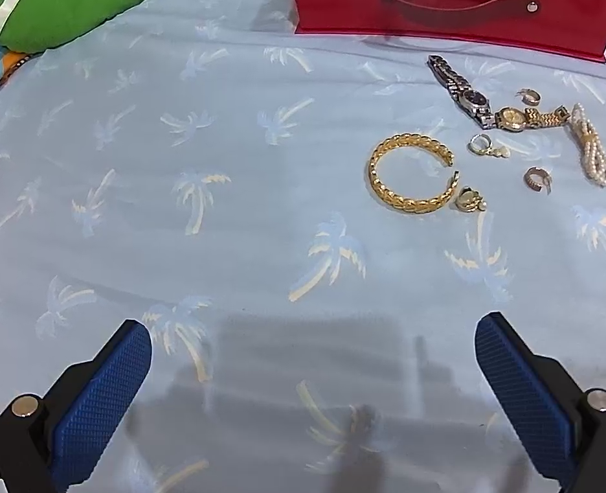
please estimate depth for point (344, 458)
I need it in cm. 16.4 cm
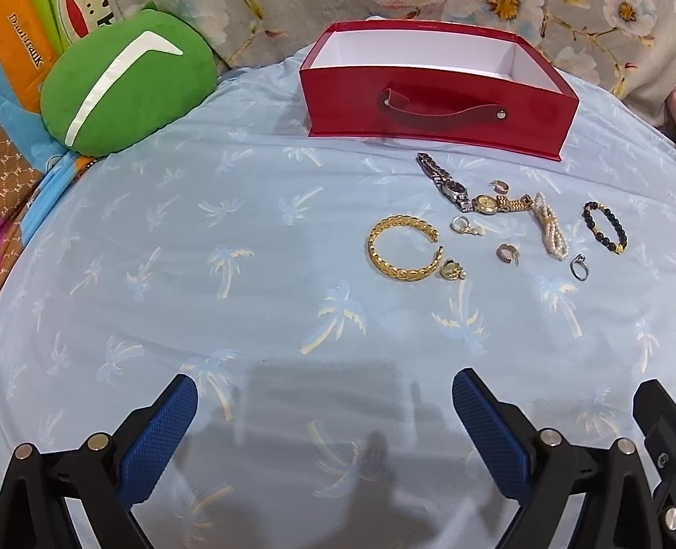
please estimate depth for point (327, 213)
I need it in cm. 26.7 cm
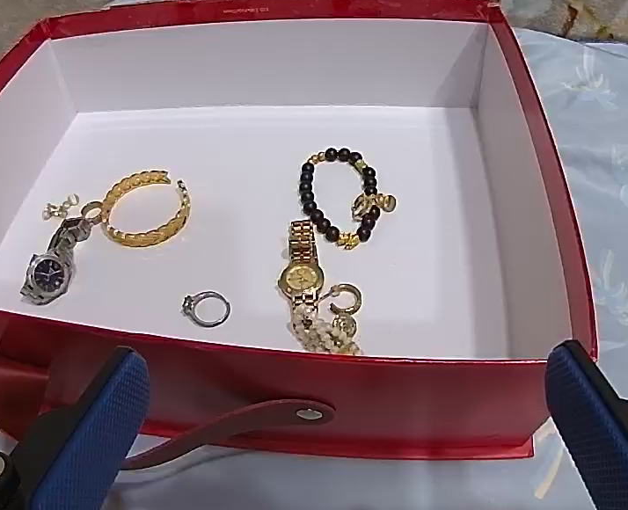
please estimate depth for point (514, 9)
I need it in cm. 40.8 cm
